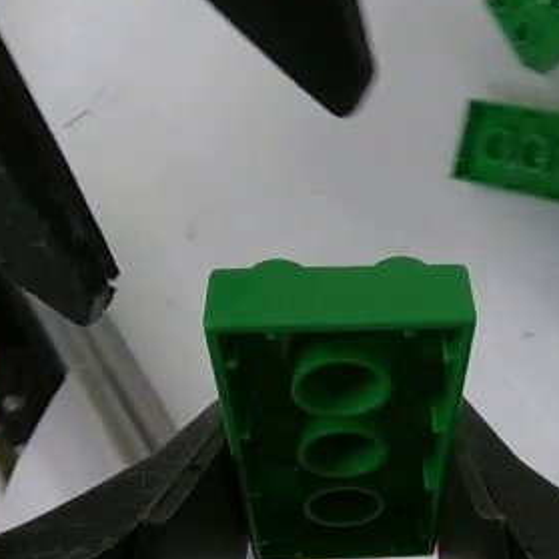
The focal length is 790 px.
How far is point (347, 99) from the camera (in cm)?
15.9
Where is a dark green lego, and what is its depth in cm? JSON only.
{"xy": [339, 361], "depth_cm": 9.9}
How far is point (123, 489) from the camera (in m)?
0.094
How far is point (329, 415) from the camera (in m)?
0.112
